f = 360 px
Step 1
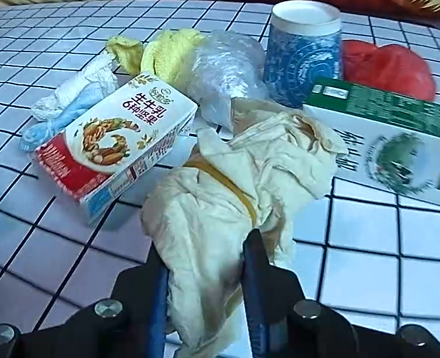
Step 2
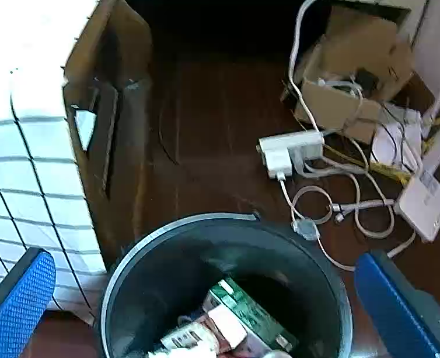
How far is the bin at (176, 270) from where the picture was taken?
about 0.426m
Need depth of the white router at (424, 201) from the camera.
about 0.657m
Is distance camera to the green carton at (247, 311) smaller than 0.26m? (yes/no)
no
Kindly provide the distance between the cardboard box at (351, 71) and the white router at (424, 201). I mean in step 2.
about 0.440m
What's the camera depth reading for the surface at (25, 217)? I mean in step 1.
about 0.224m
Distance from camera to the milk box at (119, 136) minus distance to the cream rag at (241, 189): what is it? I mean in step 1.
about 0.111m
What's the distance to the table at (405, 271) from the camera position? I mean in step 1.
about 0.181m
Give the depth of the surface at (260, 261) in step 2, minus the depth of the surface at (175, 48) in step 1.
0.150m
